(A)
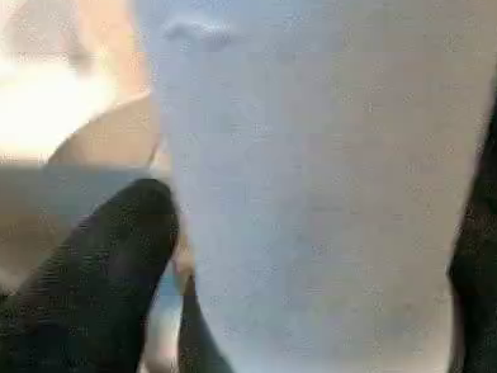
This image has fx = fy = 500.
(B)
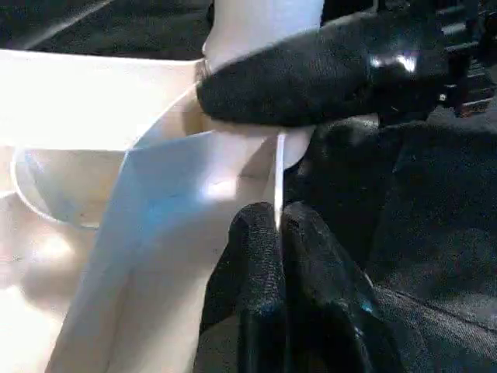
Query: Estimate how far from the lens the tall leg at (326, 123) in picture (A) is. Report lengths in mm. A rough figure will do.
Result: 48
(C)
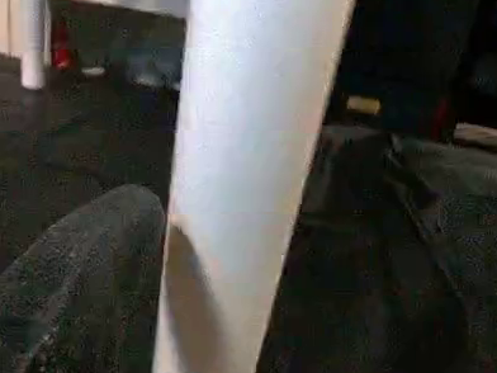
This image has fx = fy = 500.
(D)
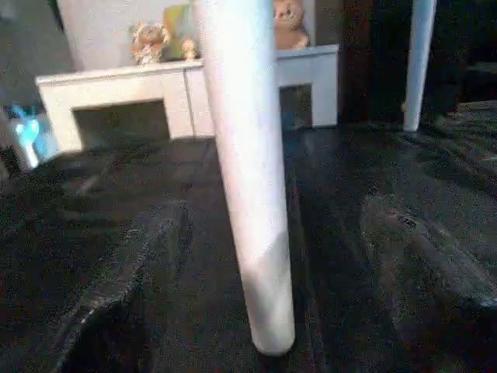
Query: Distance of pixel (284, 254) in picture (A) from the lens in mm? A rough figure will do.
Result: 61
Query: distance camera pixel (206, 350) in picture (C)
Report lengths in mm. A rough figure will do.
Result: 117
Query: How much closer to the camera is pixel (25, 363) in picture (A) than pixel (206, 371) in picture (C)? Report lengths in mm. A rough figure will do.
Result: 55
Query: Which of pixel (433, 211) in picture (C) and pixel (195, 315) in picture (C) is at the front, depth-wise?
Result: pixel (195, 315) in picture (C)
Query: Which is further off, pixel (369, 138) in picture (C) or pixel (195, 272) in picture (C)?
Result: pixel (369, 138) in picture (C)
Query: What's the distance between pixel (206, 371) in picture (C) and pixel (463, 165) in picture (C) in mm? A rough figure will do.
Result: 542
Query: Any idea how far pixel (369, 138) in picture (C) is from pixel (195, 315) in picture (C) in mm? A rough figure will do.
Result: 556
